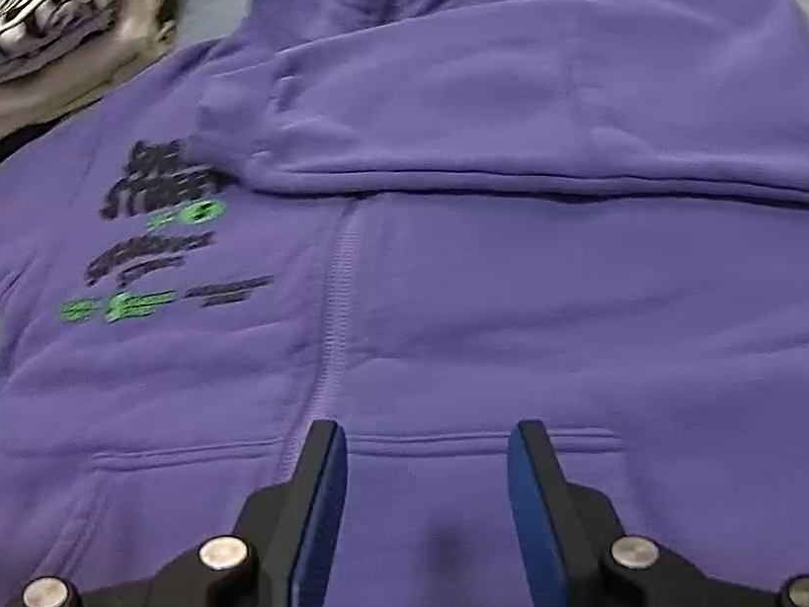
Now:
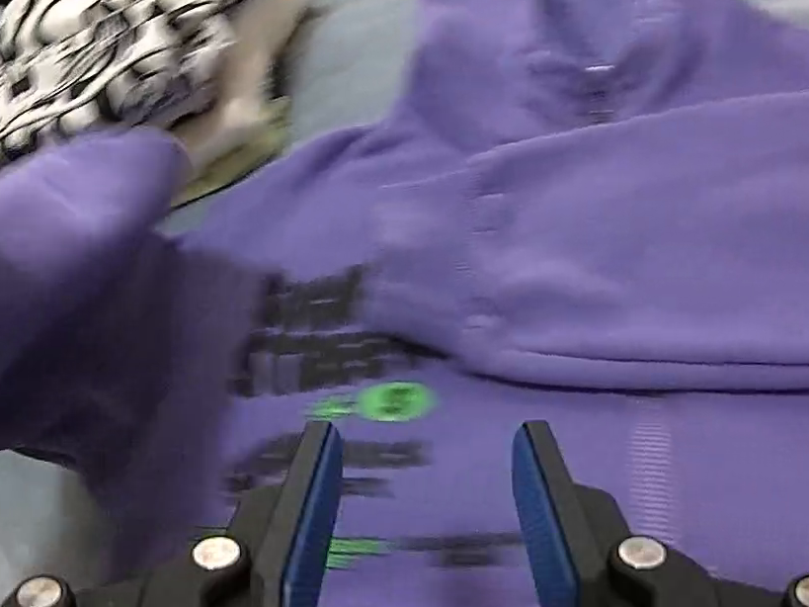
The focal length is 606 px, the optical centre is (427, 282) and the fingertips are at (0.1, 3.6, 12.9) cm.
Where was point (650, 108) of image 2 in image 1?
[415, 15]
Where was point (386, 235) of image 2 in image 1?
[204, 101]
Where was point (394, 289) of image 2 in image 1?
[205, 134]
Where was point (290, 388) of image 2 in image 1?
[139, 210]
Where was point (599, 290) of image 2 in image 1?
[339, 131]
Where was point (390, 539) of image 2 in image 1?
[179, 291]
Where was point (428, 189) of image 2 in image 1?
[244, 74]
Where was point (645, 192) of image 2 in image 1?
[385, 69]
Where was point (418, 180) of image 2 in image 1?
[240, 69]
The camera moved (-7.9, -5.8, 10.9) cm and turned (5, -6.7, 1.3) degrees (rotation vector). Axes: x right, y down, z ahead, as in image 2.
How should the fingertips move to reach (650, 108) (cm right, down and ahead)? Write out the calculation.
Match in image 1: (415, 15)
Lens distortion: too large to triangulate
Depth by eye: about 28.8 cm
Right of the camera: about 11.5 cm
Down from the camera: about -8.9 cm
Offset = (right, down, depth) - fingertips = (11.5, -8.9, 28.8) - (0.1, 3.6, 12.9) = (11.4, -12.5, 15.9) cm
Would closing now pinch that exact spot? no
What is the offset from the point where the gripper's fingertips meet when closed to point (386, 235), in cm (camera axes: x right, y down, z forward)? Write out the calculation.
Match in image 1: (204, 101)
Lens distortion: too large to triangulate
Depth by eye: about 27.5 cm
Right of the camera = (x - centre x) * depth / focal length = (386 - 427) * 27.5 / 606 = -1.9 cm
Down from the camera = (y - centre y) * depth / focal length = (235 - 282) * 27.5 / 606 = -2.1 cm
Offset = (right, down, depth) - fingertips = (-1.9, -2.1, 27.5) - (0.1, 3.6, 12.9) = (-2.0, -5.7, 14.6) cm
Would closing now pinch that exact spot? no
